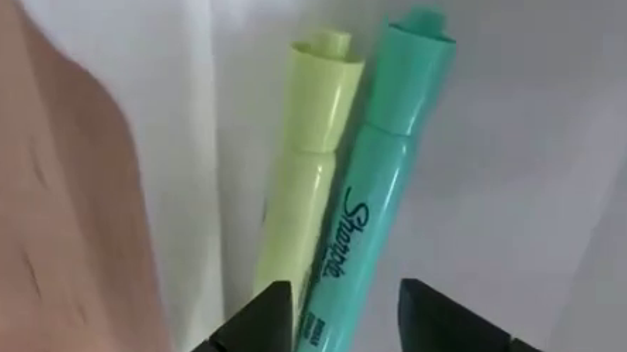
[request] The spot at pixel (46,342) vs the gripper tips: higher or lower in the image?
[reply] Lower.
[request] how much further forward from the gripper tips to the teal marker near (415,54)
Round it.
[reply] 2 cm.
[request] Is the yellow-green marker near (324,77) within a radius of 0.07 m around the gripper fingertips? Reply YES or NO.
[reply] YES.
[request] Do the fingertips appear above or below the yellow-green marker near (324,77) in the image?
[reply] Below.
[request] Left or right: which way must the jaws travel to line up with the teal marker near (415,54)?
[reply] Right.
